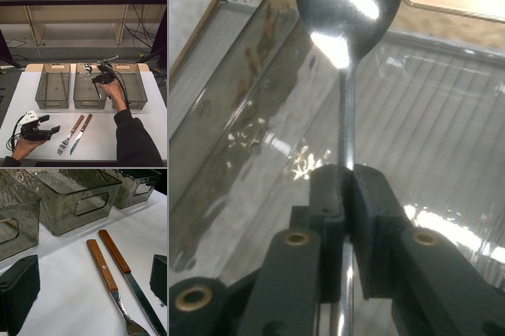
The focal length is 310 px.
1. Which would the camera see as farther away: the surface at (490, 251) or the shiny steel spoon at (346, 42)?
The surface at (490, 251)
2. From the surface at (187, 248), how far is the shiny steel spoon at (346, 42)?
About 15.6 centimetres
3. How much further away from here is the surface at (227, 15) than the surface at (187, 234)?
About 15.1 centimetres
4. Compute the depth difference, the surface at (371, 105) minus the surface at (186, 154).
About 5.3 centimetres
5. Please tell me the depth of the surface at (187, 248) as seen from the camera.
About 17.9 centimetres
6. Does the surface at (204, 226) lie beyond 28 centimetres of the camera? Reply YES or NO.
NO
